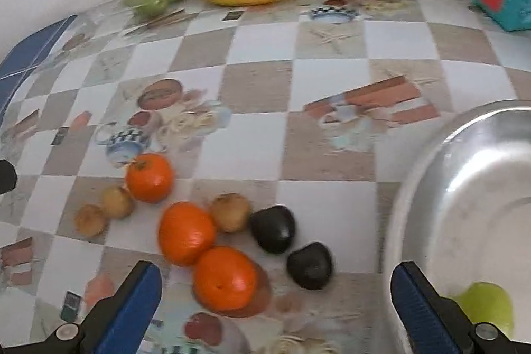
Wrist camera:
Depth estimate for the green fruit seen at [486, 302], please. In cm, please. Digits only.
12.8
